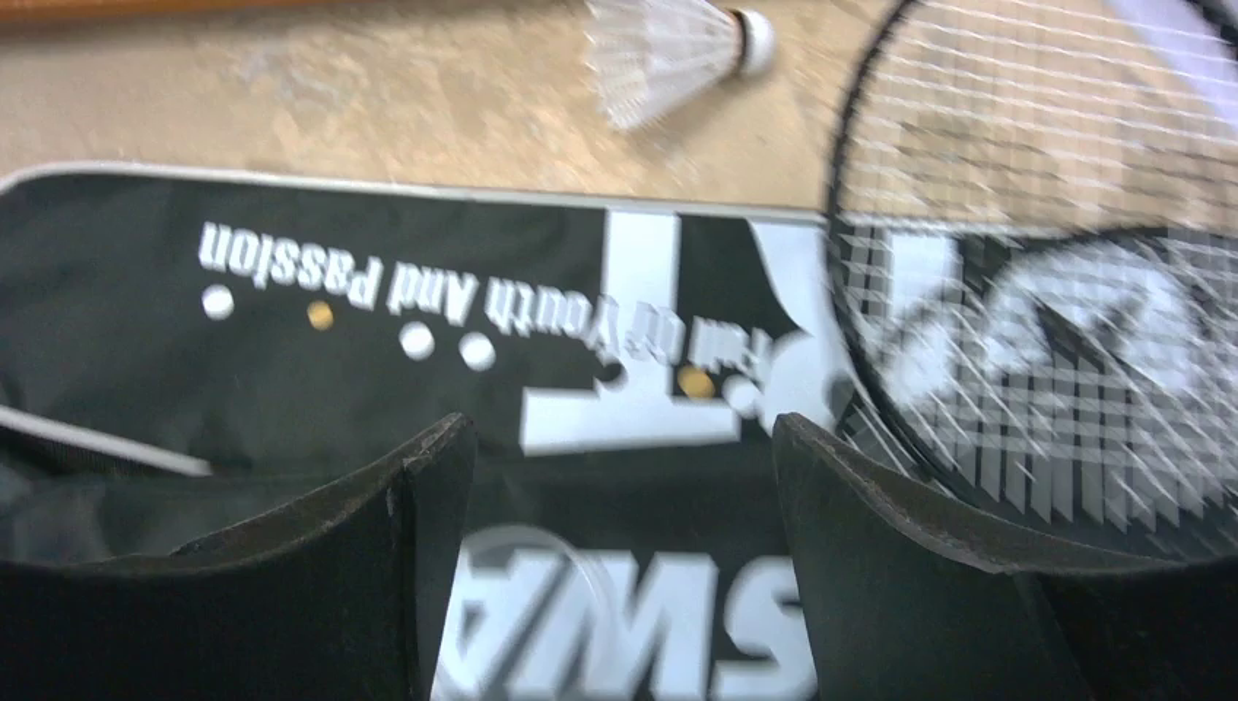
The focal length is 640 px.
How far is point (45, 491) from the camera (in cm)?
21.5
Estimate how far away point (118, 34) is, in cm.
27.7
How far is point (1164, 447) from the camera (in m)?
0.239
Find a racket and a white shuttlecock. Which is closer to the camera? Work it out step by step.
Racket: pixel (1034, 190), depth ≈ 28.6 cm
White shuttlecock: pixel (672, 44), depth ≈ 24.9 cm
Compare the depths: 24.9 < 28.6
Closer: white shuttlecock
